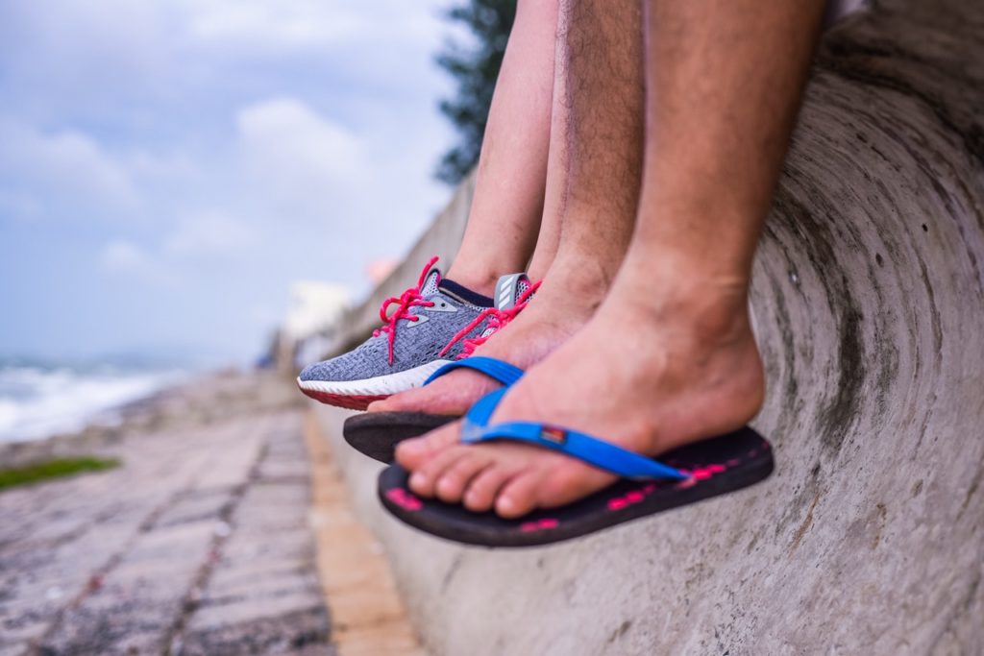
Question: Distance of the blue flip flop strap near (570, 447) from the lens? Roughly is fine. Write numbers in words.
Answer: Sixty-four centimetres.

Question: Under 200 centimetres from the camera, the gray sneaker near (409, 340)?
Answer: Yes.

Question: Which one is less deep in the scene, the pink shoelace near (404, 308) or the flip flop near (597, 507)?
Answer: The flip flop.

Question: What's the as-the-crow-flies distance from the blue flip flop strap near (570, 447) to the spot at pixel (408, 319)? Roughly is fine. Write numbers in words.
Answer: Thirty-one centimetres.

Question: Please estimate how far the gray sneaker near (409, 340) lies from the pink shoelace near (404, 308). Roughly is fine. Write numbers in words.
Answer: Four centimetres.

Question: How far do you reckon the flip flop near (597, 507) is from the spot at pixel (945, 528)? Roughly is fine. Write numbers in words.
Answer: Twenty-one centimetres.

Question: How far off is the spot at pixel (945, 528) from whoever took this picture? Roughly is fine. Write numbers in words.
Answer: Sixty-three centimetres.

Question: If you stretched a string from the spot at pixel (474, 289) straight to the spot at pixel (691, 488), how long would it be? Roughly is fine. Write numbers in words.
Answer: Thirty-three centimetres.

